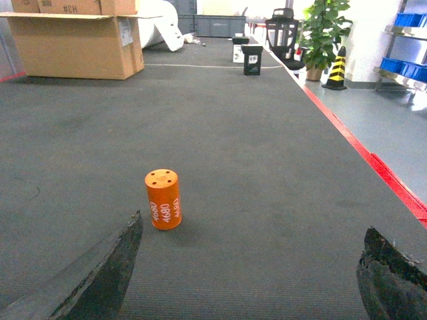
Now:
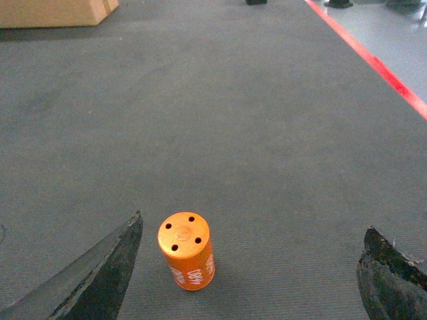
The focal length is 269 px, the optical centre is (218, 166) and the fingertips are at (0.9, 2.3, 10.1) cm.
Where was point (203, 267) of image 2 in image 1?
[171, 204]
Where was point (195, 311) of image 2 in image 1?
[162, 240]
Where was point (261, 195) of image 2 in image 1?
[224, 184]
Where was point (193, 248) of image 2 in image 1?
[165, 184]
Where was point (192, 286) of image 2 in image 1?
[163, 224]
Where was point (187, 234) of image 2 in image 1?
[163, 178]
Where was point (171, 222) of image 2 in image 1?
[155, 172]
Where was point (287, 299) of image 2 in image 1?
[227, 239]
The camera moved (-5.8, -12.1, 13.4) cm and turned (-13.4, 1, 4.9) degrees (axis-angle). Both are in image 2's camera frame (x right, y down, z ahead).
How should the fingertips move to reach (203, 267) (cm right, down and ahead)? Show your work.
Match in image 1: (171, 204)
Lens distortion: small
Without the rotation = (171, 204) rotated by (13.4, -1, -4.9) degrees = (167, 145)
Shift in y = 145 - 267 = -122 px
Pixels from centre = 145 - 166 = -21 px
Depth = (focal length * move down - pixels from centre * move ahead) / shift = (269 * (-12.1) - (-21) * 13.4) / (-122) = (-3254.9 - (-281.4)) / (-122) = -2973.5 / (-122) = 24.4 cm
Right of the camera = (x - centre x) * depth / focal length = (203 - 218) * 24.4 / 269 = -1.4 cm
Down from the camera = (y - centre y) * depth / focal length = (267 - 166) * 24.4 / 269 = 9.2 cm
From the fingertips = (right, down, depth) - fingertips = (-1.4, 9.2, 24.4) - (0.9, 2.3, 10.1) = (-2.3, 6.9, 14.3) cm
Between the fingers? no
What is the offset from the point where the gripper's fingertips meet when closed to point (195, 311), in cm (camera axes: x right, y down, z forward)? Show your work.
Match in image 1: (162, 240)
Lens distortion: small
Without the rotation = (162, 240) rotated by (13.4, -1, -4.9) degrees = (163, 180)
Shift in y = 180 - 311 = -131 px
Pixels from centre = 180 - 166 = 14 px
Depth = (focal length * move down - pixels from centre * move ahead) / shift = (269 * (-12.1) - 14 * 13.4) / (-131) = (-3254.9 - 187.6) / (-131) = -3442.5 / (-131) = 26.3 cm
Right of the camera = (x - centre x) * depth / focal length = (195 - 218) * 26.3 / 269 = -2.2 cm
Down from the camera = (y - centre y) * depth / focal length = (311 - 166) * 26.3 / 269 = 14.2 cm
From the fingertips = (right, down, depth) - fingertips = (-2.2, 14.2, 26.3) - (0.9, 2.3, 10.1) = (-3.1, 11.9, 16.2) cm
Between the fingers? no
